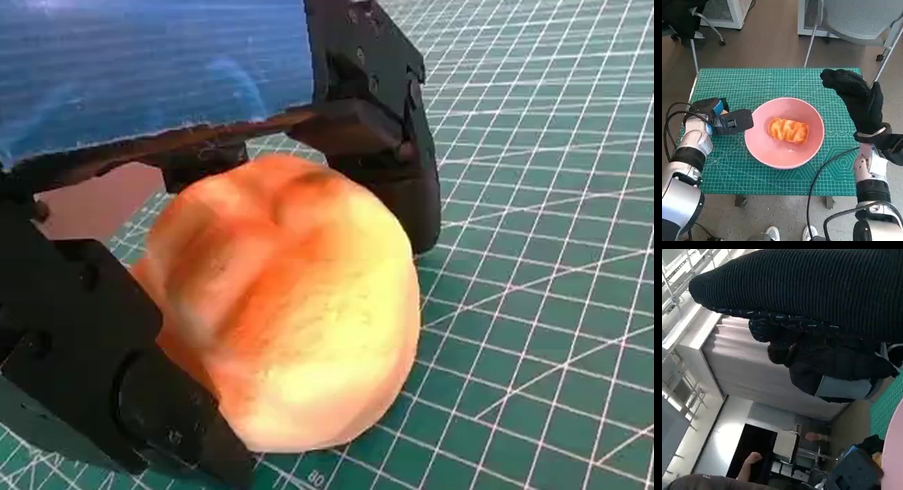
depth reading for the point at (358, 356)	109 mm
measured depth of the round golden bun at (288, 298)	111 mm
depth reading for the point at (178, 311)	111 mm
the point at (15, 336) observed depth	70 mm
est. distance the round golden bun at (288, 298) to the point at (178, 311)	23 mm
